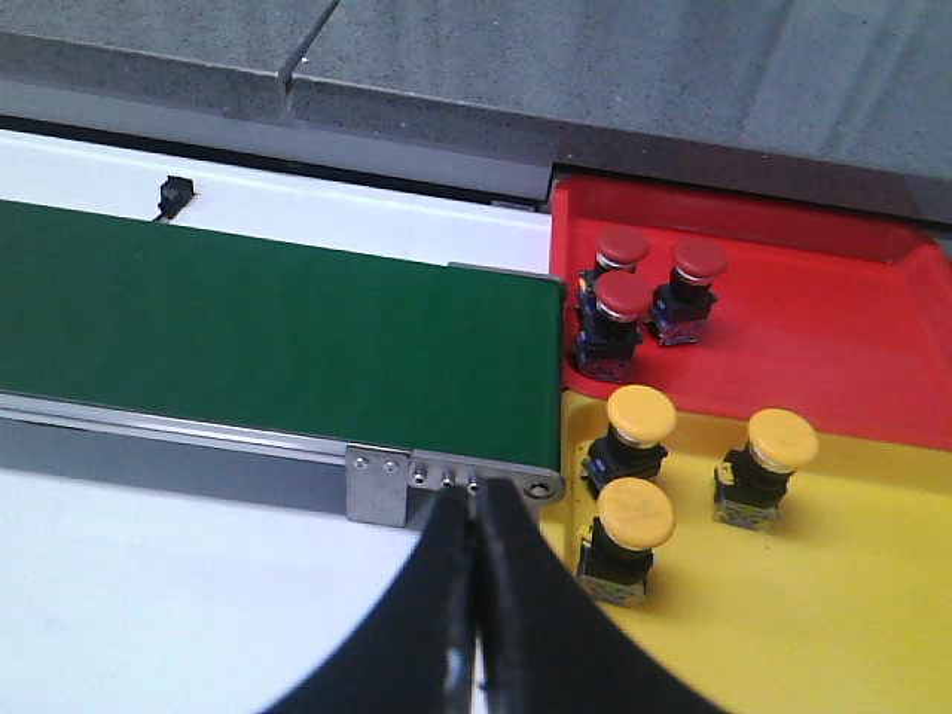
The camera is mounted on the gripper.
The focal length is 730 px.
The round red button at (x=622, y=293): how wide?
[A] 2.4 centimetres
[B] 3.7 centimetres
B
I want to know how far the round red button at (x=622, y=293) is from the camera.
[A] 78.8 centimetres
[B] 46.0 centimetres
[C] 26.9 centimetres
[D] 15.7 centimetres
B
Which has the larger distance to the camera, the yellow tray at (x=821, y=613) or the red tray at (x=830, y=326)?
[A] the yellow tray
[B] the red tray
B
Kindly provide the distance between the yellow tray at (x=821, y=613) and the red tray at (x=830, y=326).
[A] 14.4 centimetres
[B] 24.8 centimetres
B
